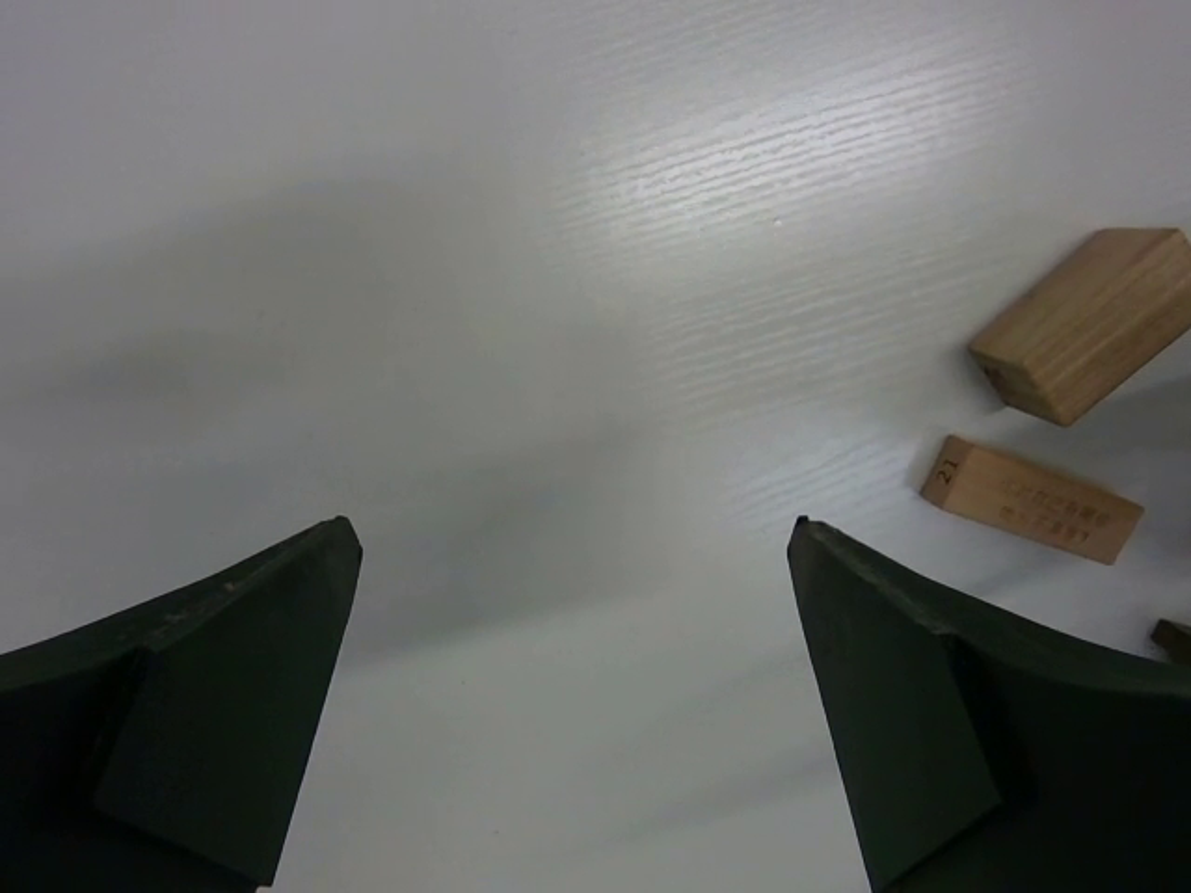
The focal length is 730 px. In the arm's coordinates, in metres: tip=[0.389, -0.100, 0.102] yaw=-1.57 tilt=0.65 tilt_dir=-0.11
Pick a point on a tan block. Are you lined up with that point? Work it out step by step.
Tan block: pixel (987, 484)
Spot straight below the gripper: (555, 441)
Gap right in the picture ≈ 0.145 m
Gap up in the picture ≈ -0.017 m
Picture right, in the arm's axes = (cos(yaw), sin(yaw)) = (cos(-1.57), sin(-1.57)) = (0.001, -1.000)
Picture up, in the arm's axes = (-sin(yaw), cos(yaw)) = (1.000, 0.001)
Move = gap right * picture right + gap up * picture up = 0.145 * (0.001, -1.000) + (-0.017) * (1.000, 0.001) = (-0.017, -0.145) m
New position = tip + move = (0.389, -0.100) + (-0.017, -0.145) = (0.372, -0.245) m
Length of the move = sqrt((-0.017)^2 + (-0.145)^2) = 0.146 m
Lined up (within 0.02 m)? 0.146 >= 0.02, so no
